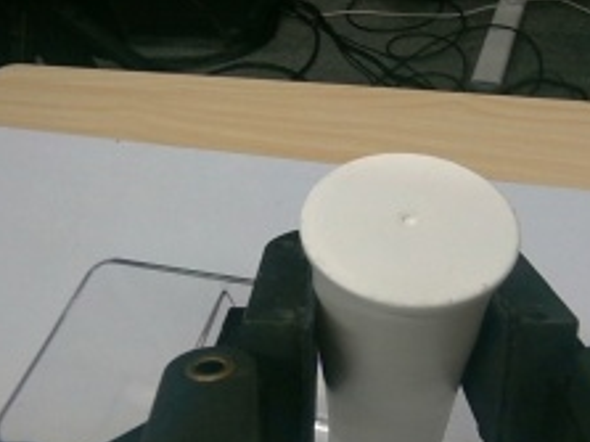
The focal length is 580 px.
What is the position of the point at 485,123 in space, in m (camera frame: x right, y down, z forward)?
(0.121, -0.062, 0.360)

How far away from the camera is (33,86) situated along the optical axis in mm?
496

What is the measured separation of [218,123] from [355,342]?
0.350 metres

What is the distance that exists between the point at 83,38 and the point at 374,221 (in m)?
1.442

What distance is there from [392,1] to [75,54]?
0.842 meters

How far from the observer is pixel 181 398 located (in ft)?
0.212

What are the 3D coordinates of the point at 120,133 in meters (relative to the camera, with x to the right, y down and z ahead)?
(-0.126, -0.063, 0.430)

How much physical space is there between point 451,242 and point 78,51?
1.469 meters

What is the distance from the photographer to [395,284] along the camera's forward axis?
0.074m

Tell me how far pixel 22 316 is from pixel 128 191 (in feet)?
0.303

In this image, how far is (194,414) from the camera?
61 millimetres

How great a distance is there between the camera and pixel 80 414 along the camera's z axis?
0.553 feet

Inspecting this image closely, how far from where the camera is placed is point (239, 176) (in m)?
0.344

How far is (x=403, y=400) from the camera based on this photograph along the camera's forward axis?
0.089m

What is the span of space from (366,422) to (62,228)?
0.294 m

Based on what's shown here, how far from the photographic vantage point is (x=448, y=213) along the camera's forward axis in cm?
8.2

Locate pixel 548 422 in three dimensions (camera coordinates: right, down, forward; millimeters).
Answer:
(35, 27, 75)

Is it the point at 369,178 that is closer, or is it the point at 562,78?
the point at 369,178

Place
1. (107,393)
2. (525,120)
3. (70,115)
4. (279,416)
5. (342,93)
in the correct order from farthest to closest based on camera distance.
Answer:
(70,115) → (342,93) → (525,120) → (107,393) → (279,416)

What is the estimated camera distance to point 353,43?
1.513 meters

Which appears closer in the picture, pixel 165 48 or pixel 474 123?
pixel 474 123

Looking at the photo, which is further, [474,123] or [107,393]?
[474,123]

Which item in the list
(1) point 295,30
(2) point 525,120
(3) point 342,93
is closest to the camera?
(2) point 525,120
